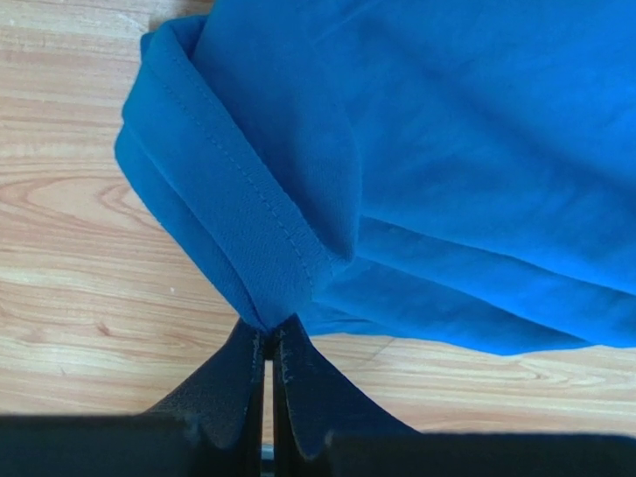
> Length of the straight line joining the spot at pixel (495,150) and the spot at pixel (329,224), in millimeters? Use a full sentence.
In the real scene, the spot at pixel (495,150) and the spot at pixel (329,224) are separated by 84 millimetres, point to point.
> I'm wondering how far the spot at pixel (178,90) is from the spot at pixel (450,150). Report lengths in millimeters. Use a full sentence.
The direct distance between the spot at pixel (450,150) and the spot at pixel (178,90) works out to 101 millimetres.
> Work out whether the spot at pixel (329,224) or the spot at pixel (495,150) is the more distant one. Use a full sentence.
Comparing the spot at pixel (495,150) and the spot at pixel (329,224), the more distant object is the spot at pixel (495,150).
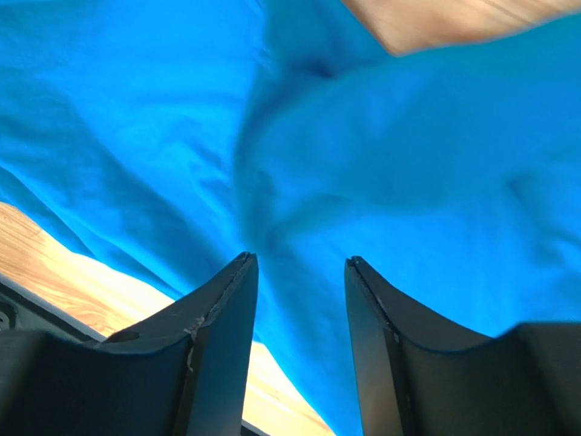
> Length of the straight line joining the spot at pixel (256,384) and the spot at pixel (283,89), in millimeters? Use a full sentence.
In the real scene, the spot at pixel (256,384) and the spot at pixel (283,89) are separated by 255 millimetres, point to point.
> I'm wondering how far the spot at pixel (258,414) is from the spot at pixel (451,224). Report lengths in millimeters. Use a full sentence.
The direct distance between the spot at pixel (451,224) and the spot at pixel (258,414) works out to 265 millimetres.
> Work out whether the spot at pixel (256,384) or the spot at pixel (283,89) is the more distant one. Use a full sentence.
Comparing the spot at pixel (283,89) and the spot at pixel (256,384), the more distant object is the spot at pixel (256,384).
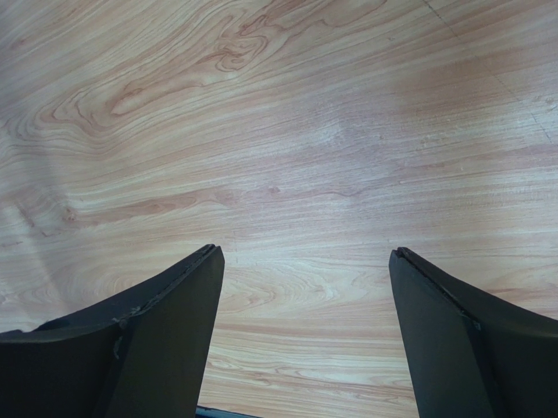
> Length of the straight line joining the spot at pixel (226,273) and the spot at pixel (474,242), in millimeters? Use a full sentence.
In the real scene, the spot at pixel (226,273) and the spot at pixel (474,242) are separated by 217 millimetres, point to point.
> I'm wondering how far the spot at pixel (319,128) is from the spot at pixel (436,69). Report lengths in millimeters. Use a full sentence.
The direct distance between the spot at pixel (436,69) and the spot at pixel (319,128) works out to 81 millimetres.
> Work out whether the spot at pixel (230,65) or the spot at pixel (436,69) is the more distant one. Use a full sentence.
Comparing the spot at pixel (436,69) and the spot at pixel (230,65), the more distant object is the spot at pixel (230,65).
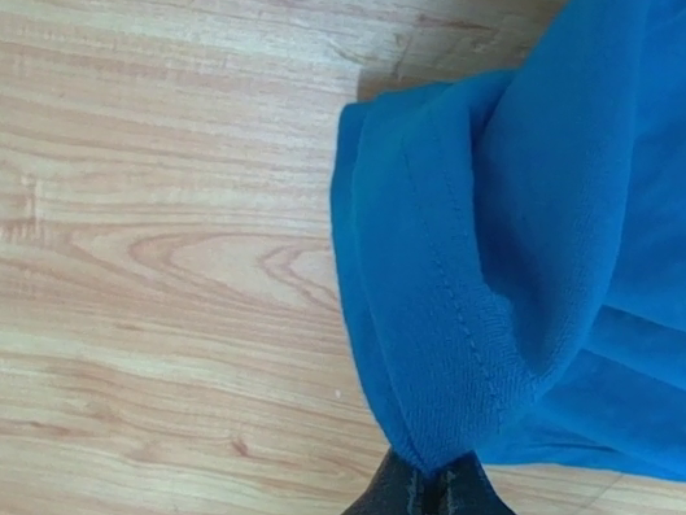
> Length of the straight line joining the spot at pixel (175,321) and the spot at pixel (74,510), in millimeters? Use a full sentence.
In the real scene, the spot at pixel (175,321) and the spot at pixel (74,510) are separated by 106 millimetres, point to point.
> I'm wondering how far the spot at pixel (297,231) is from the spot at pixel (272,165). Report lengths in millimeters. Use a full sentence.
The direct distance between the spot at pixel (272,165) and the spot at pixel (297,231) works out to 23 millimetres.
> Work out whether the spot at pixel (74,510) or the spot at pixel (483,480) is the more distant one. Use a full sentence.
Comparing the spot at pixel (483,480) and the spot at pixel (74,510), the more distant object is the spot at pixel (74,510).
